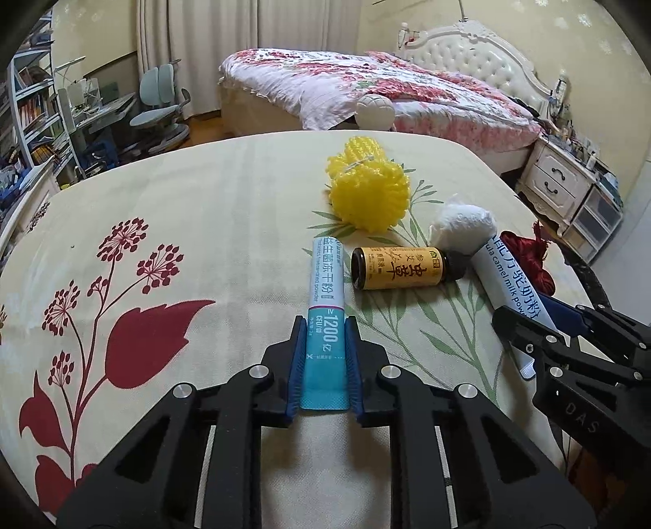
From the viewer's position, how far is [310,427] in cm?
9.6

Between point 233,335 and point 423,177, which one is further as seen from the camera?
point 423,177

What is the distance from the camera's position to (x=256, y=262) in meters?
0.155

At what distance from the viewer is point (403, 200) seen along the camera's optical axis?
0.156m

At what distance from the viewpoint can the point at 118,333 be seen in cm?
11.3

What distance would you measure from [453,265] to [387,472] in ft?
0.392

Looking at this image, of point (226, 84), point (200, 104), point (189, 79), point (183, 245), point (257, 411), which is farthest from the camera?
point (200, 104)

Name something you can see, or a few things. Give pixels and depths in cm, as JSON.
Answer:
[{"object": "small amber bottle", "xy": [401, 269], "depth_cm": 13.1}, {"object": "crumpled white tissue", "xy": [464, 224], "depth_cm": 14.3}, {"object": "floral tablecloth", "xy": [163, 228], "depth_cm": 17.3}]

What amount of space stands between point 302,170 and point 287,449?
8.85 inches

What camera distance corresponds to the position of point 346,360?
0.106 metres

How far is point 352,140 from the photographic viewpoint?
0.575ft

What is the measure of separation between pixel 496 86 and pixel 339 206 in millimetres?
2445

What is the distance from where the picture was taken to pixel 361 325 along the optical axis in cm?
13.1

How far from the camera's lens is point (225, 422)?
0.172 feet

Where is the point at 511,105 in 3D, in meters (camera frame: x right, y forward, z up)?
(1.196, 1.043, 1.020)

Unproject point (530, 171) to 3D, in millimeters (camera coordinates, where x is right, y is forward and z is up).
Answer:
(1495, 1298, 675)

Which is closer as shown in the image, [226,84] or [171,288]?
[171,288]

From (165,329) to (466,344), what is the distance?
0.174 metres
